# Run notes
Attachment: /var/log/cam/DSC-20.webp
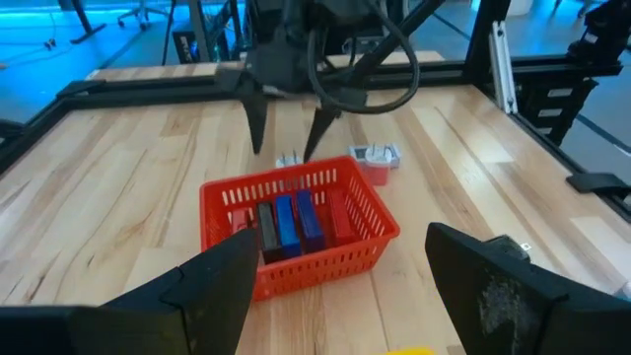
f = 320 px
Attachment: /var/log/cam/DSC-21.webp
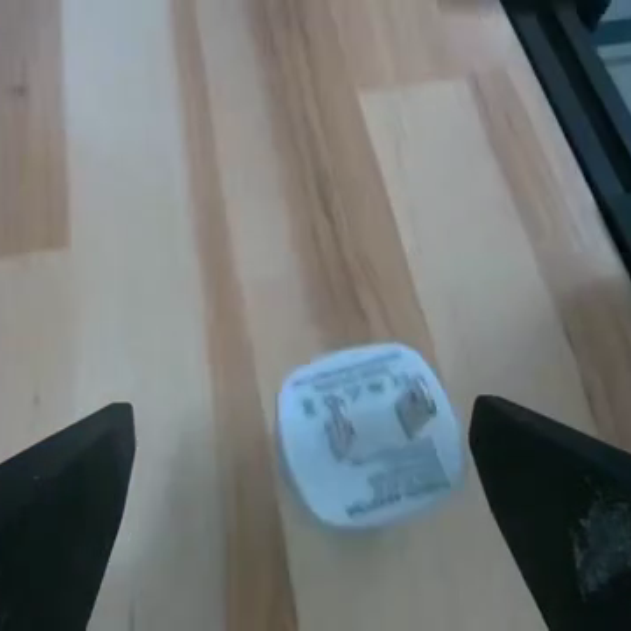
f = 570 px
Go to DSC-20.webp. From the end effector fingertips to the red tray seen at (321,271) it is 0.160 m.
